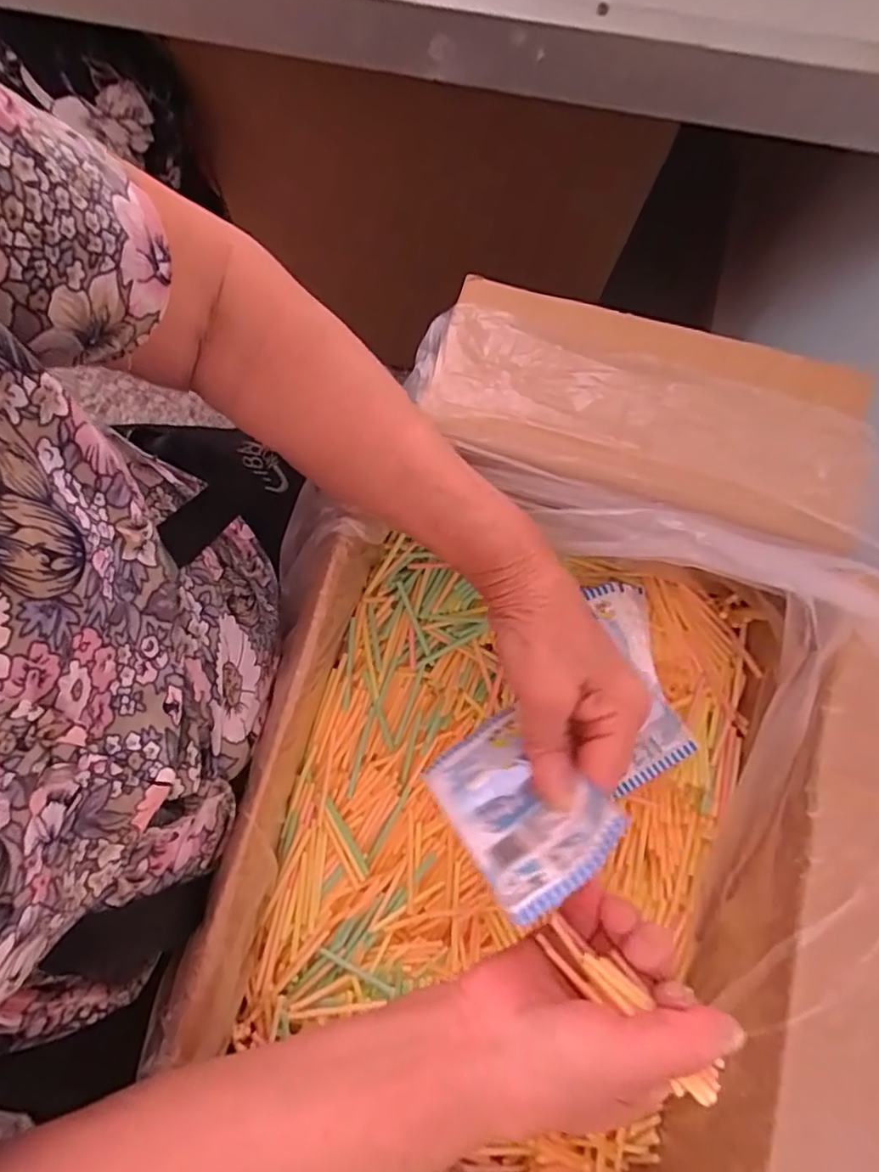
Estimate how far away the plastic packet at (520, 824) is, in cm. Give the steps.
Edge pixels: (466, 736), (581, 887)
Physical size ≈ 9.4 cm
Size in pixels = √((581 − 466)² + (887 − 736)²) = 190 px
Focal length ≈ 610 px
Distance = focal length × physical size ÷ size in pixels = 610 × 9.4 ÷ 190 = 30.2 cm
